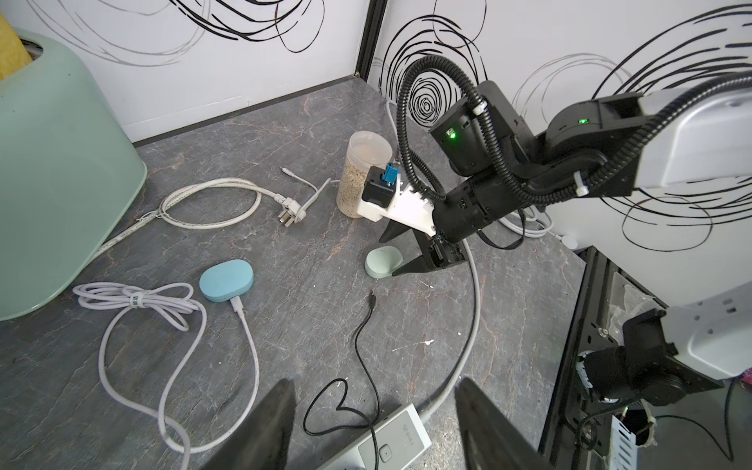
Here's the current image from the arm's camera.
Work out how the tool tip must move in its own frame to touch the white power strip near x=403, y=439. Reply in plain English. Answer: Looks like 0.03 metres to the right, 0.22 metres down and 0.10 metres forward.
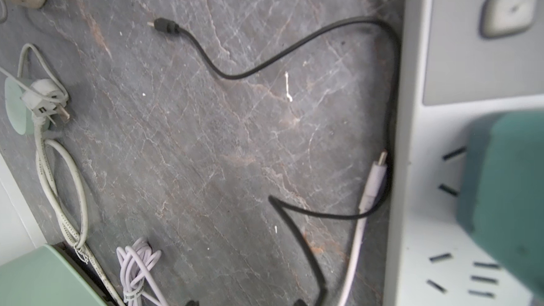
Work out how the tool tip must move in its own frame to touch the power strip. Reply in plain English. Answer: Looks like 0.09 metres to the right, 0.00 metres down and 0.00 metres back.
